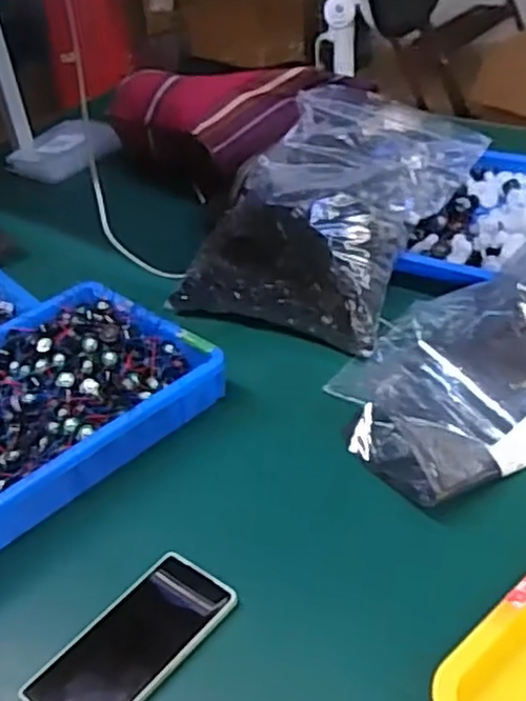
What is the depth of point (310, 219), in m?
0.735
